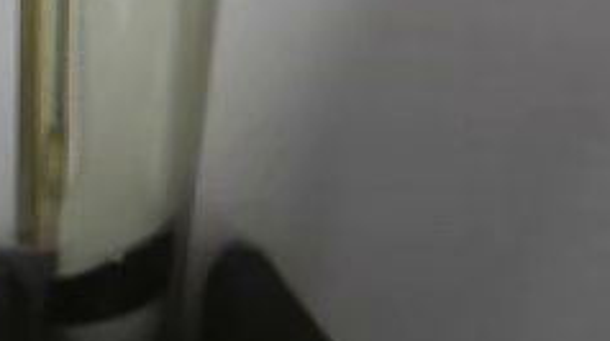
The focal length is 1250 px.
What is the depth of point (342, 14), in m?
0.103
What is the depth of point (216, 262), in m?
0.113
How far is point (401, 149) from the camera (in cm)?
10.7
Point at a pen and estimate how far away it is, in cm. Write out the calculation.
Pixel: (131, 108)
Edges: (19, 143), (198, 156)
Size in the image = sqrt((198 - 19)**2 + (156 - 143)**2) = 179 px
Physical size ~ 1.5 cm
Depth = focal length * physical size / size in the image = 1250 * 1.5 / 179 = 10.5 cm
